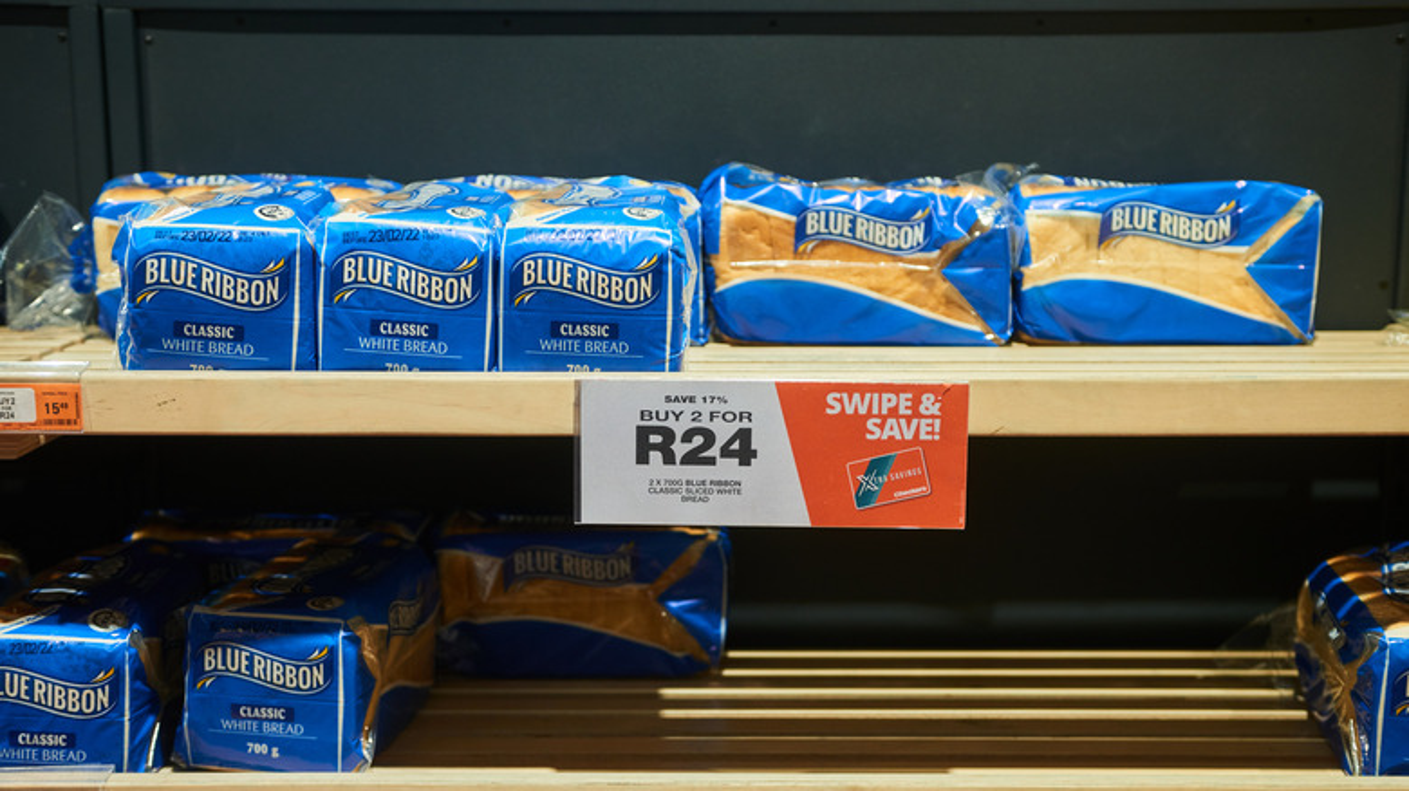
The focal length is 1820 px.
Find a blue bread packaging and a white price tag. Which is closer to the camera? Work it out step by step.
Blue bread packaging: at (855, 260), depth ≈ 122.6 cm
White price tag: at (770, 452), depth ≈ 105.7 cm
Comparison: 105.7 < 122.6
Closer to the camera: white price tag
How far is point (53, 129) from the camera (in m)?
1.346
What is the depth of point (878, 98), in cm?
134.6
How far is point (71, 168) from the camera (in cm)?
135.0
